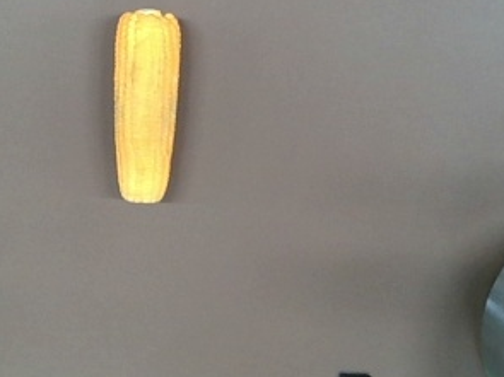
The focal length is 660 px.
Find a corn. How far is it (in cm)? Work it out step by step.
Position in the image: (147, 34)
Endpoints: (147, 9), (147, 202)
Size in pixels = 202 - 9 = 193 px
True size ≈ 15.4 cm
Depth = focal length * true size / size in pixels = 660 * 15.4 / 193 = 52.7 cm
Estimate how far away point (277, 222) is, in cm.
57.6
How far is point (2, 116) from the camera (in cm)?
56.3
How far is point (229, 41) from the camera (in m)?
0.546
